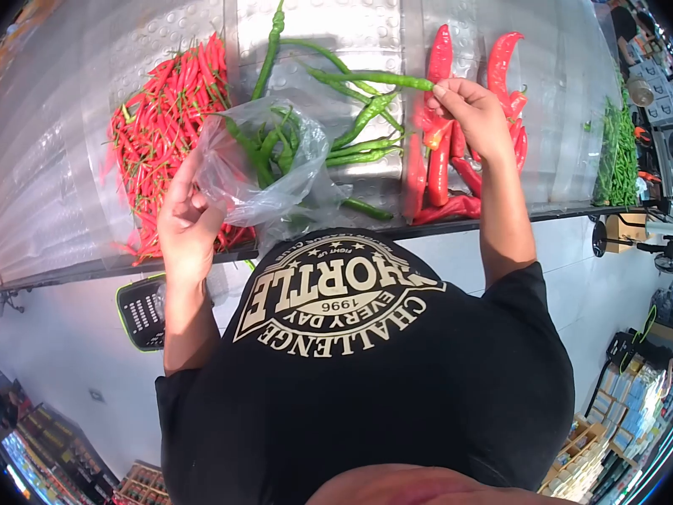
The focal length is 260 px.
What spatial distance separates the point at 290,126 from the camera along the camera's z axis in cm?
37.5

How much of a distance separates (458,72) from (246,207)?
48.0 cm

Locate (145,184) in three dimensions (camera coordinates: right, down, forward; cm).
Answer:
(-38.5, -13.6, 40.7)

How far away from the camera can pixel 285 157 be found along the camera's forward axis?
1.275 ft

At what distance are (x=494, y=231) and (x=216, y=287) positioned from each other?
1422 millimetres

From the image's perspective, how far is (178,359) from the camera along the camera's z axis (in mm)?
301

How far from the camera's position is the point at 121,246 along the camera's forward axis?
19.43 inches

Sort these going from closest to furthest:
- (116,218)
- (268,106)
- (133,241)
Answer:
(268,106) < (116,218) < (133,241)

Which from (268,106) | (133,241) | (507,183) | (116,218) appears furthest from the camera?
(133,241)

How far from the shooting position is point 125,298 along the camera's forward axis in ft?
3.30

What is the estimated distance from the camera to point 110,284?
127.4cm

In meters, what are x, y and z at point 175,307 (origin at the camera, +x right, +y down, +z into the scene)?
(-0.199, 0.069, 0.272)

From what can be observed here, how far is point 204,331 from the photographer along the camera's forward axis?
324 millimetres

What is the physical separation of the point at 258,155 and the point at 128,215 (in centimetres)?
35.7

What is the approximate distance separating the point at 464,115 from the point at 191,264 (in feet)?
1.19

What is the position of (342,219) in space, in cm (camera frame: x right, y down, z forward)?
(1.3, -6.7, 53.2)

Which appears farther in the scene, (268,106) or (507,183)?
(268,106)

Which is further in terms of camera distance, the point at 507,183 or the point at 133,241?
the point at 133,241

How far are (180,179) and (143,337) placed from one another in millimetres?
1307

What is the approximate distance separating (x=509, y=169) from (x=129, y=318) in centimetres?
159.6

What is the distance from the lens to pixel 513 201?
28.8 cm

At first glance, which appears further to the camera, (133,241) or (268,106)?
(133,241)

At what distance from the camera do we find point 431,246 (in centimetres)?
159.9
